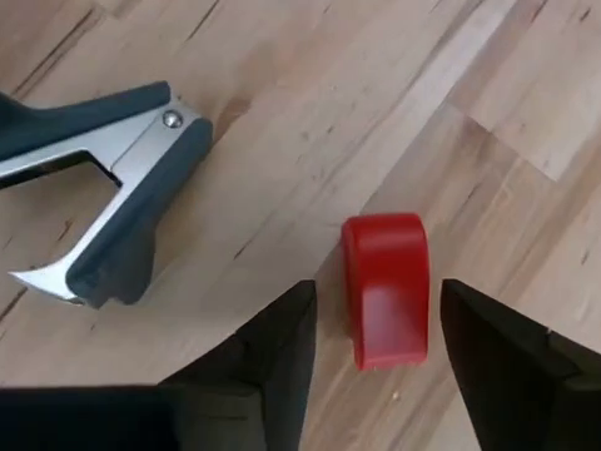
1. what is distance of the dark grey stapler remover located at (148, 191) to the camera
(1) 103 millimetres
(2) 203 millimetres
(1) 103 millimetres
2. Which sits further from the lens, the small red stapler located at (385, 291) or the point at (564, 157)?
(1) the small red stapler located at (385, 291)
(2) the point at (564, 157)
(2) the point at (564, 157)
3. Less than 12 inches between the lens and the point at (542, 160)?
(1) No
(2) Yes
(2) Yes
